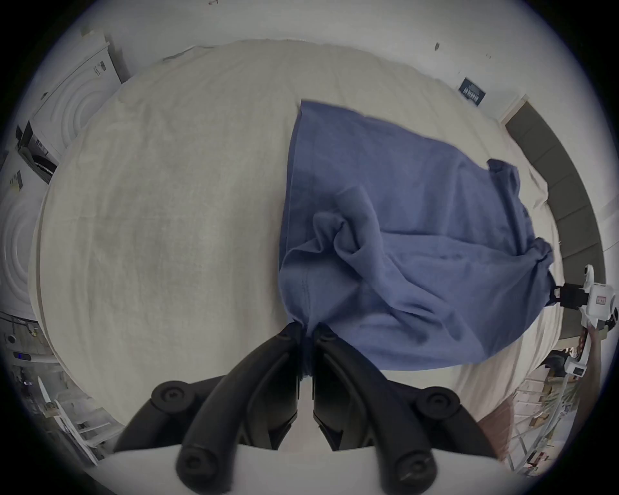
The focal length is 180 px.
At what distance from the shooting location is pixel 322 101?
0.222 m

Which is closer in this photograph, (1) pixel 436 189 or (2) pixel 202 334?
(2) pixel 202 334

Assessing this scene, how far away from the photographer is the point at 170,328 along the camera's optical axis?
12.6 centimetres

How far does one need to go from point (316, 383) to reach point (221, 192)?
178mm

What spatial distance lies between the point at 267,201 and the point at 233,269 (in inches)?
2.76

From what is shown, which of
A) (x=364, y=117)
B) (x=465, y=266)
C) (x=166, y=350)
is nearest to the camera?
(x=166, y=350)

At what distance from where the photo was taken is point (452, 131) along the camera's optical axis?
0.269m

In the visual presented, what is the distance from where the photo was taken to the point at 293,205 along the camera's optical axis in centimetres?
16.7

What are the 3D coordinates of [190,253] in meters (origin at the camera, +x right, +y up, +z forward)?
(-0.111, -0.005, 0.146)

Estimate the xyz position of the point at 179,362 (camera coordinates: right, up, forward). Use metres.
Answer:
(-0.121, -0.106, 0.120)

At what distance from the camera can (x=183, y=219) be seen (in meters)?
0.153

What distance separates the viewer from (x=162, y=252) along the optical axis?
14.2cm

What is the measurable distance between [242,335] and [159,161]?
234 mm

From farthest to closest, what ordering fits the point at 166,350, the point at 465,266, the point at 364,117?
1. the point at 364,117
2. the point at 465,266
3. the point at 166,350

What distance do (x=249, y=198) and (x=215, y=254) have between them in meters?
0.061

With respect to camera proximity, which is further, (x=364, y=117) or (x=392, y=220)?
(x=364, y=117)

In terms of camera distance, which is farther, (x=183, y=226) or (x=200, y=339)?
(x=183, y=226)

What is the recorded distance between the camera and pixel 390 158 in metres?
0.194

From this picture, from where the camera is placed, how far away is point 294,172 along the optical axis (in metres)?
0.175

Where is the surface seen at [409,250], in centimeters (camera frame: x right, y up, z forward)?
(10.3, -0.3, 17.1)

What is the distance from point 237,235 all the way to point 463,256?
0.263 meters

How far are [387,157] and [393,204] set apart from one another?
0.215ft

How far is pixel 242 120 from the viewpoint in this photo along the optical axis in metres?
0.193
